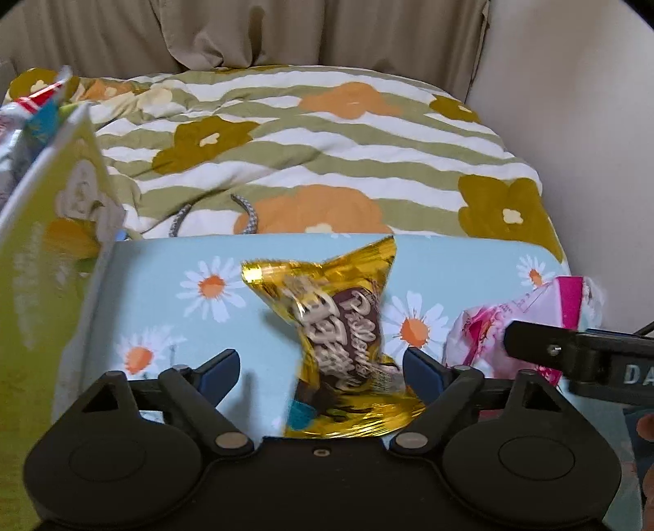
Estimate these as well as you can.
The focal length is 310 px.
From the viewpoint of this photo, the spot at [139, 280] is 0.200 m away.
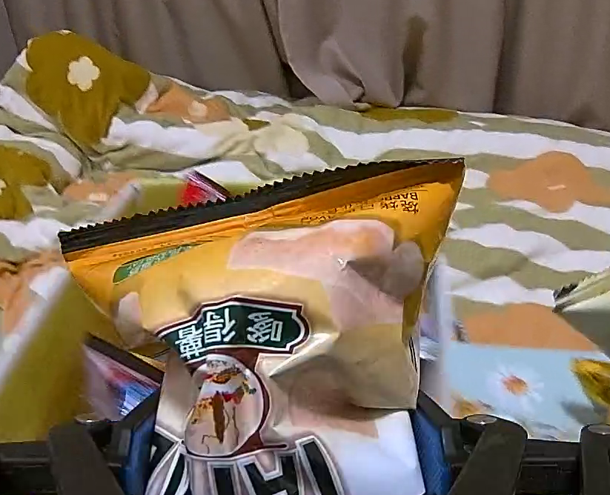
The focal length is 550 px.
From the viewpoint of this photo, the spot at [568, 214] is 0.948 m away.
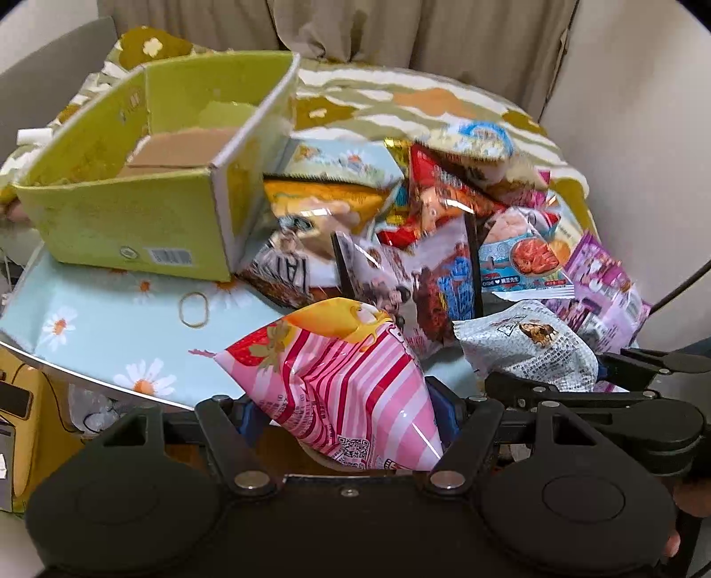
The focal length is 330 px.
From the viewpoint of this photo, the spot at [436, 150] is 0.282 m away.
